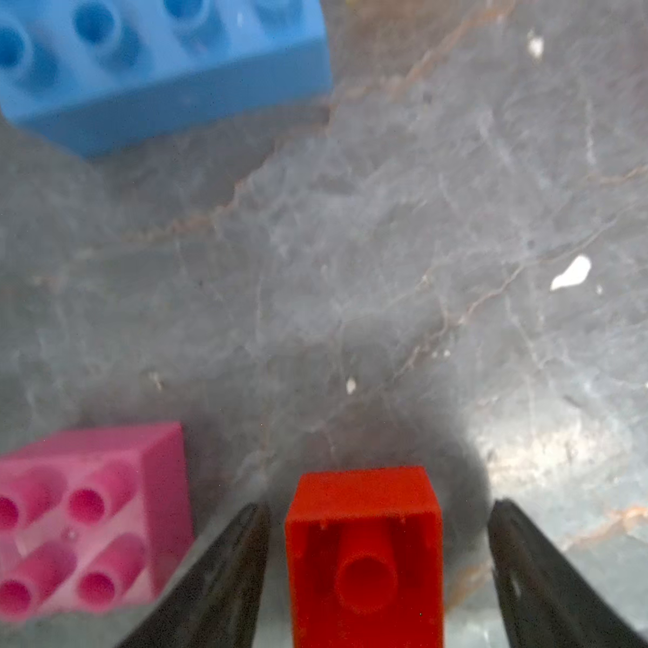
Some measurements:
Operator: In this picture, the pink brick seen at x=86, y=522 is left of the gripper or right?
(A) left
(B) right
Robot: (A)
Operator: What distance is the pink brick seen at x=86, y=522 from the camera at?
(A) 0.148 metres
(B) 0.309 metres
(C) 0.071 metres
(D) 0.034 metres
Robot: (C)
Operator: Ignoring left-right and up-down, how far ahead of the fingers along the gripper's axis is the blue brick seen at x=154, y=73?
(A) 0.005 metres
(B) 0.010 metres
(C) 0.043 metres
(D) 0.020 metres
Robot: (D)
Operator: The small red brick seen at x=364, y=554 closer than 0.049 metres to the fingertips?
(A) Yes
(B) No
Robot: (A)
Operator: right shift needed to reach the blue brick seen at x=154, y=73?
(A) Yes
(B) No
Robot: (B)
